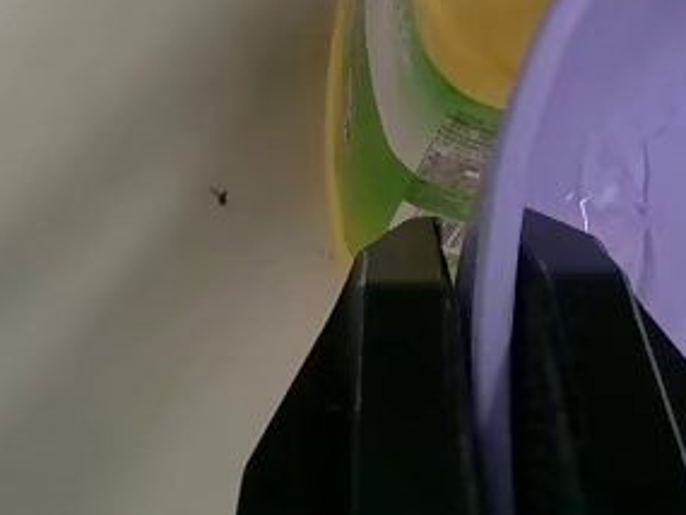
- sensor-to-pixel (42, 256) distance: 237 mm
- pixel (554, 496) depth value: 64 mm
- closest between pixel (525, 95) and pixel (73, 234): pixel (525, 95)
